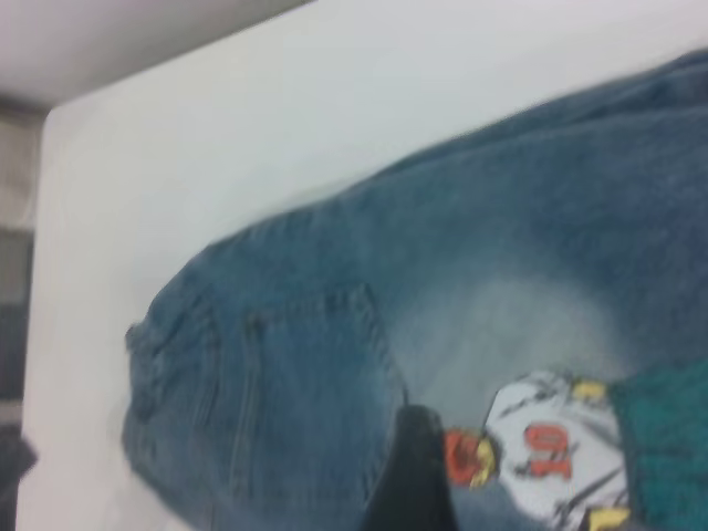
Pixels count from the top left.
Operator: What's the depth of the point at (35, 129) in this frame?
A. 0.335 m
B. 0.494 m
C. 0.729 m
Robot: C.
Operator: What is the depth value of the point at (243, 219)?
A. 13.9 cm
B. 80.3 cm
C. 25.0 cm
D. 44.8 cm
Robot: D.
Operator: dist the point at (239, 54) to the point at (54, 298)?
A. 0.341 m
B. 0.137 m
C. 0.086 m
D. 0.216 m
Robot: A.
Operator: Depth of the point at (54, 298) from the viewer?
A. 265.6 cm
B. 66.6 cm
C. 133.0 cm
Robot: B.
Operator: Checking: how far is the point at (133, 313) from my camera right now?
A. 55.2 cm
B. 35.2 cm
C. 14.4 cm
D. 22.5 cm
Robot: A.
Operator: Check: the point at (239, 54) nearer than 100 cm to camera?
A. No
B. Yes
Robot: B.
